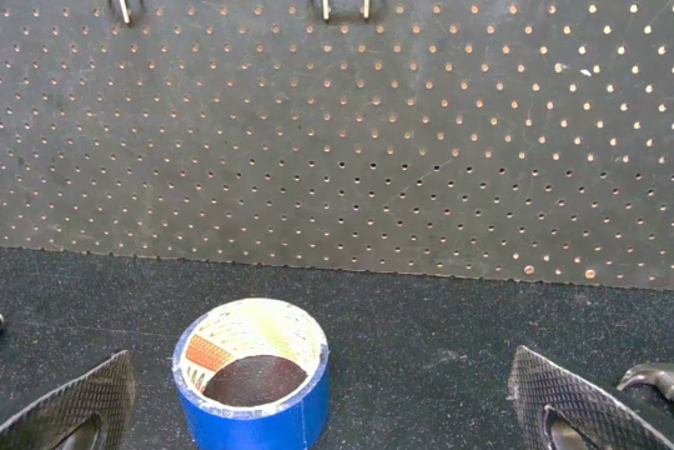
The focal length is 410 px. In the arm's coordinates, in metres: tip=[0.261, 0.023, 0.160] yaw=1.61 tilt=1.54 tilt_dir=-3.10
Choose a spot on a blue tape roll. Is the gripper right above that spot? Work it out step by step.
Blue tape roll: at (252, 374)
Going straight down, the gripper lands: below the image
Offset right in the image: about -0.053 m
Offset up in the image: about 0.123 m
Image right, in the arm's axes = (cos(yaw), sin(yaw)) = (cos(1.61), sin(1.61)) = (-0.039, 0.999)
Image up, in the arm's axes = (-sin(yaw), cos(yaw)) = (-0.999, -0.039)
Move = offset right * image right + offset up * image up = -0.053 * (-0.039, 0.999) + 0.123 * (-0.999, -0.039) = (-0.121, -0.058) m
Target = tip + move = (0.261, 0.023) + (-0.121, -0.058) = (0.140, -0.035) m
Distance to move = sqrt((-0.121)^2 + (-0.058)^2) = 0.134 m
Lined up (within 0.02 m)? 0.134 >= 0.02, so no
